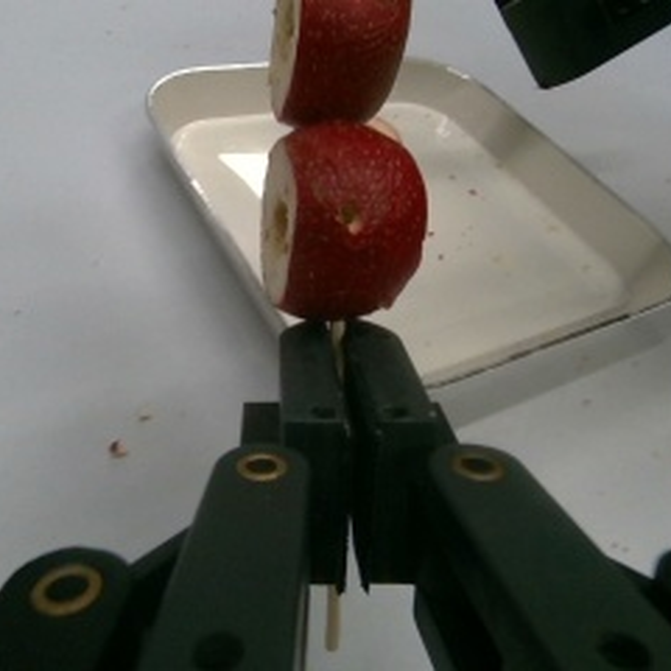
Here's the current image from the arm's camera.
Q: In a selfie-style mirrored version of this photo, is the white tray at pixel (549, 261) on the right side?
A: No.
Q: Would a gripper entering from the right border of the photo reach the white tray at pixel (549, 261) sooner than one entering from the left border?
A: Yes.
